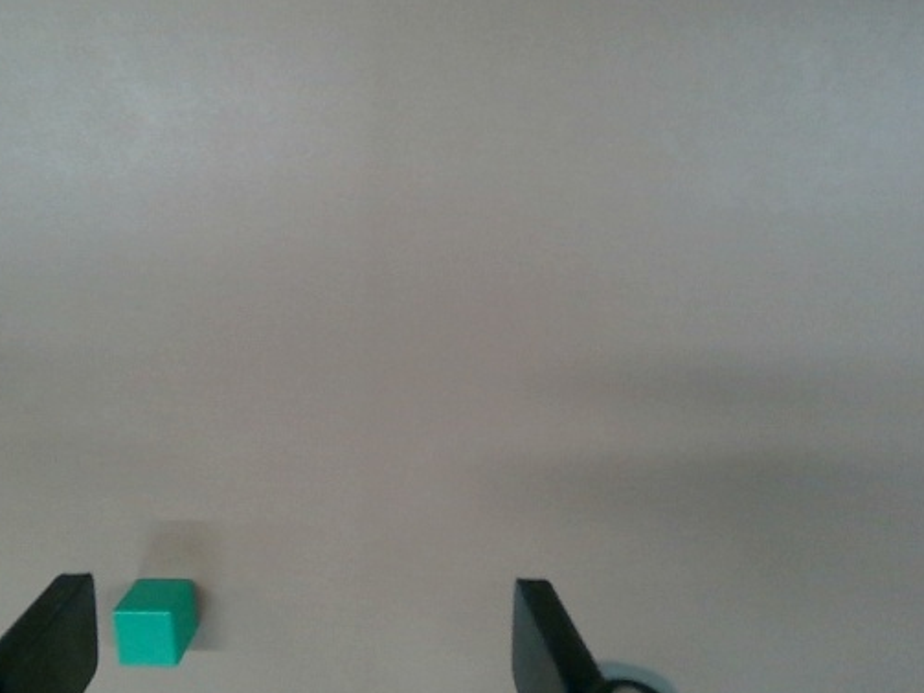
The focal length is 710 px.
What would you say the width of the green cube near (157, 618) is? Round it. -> Looks like 7 cm.
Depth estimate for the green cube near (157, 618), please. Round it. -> The green cube near (157, 618) sits about 56 cm away.
